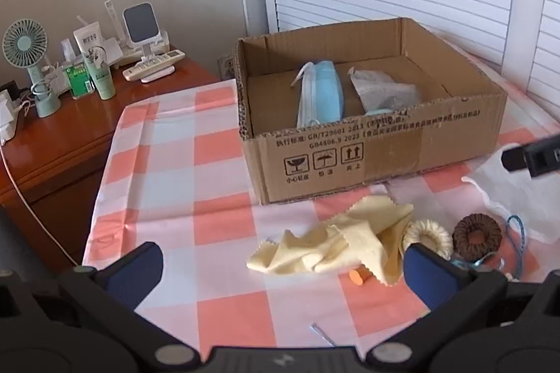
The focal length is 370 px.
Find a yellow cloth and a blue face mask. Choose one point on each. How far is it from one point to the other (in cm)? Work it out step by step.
Yellow cloth: at (366, 235), depth ≈ 25.5 cm
Blue face mask: at (321, 90), depth ≈ 41.5 cm
Difference across the image ≈ 13.4 cm
Depth difference = 41.5 - 25.5 = 16.0 cm
Distance = √(difference across the image² + depth difference²) = √(13.4² + 16.0²) = 20.9 cm
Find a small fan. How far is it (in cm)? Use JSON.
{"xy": [24, 38], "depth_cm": 59.0}
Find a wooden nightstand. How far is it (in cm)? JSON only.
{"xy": [57, 155], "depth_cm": 55.0}
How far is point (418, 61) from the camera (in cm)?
49.1
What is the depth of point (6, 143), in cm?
60.5
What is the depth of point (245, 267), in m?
0.290
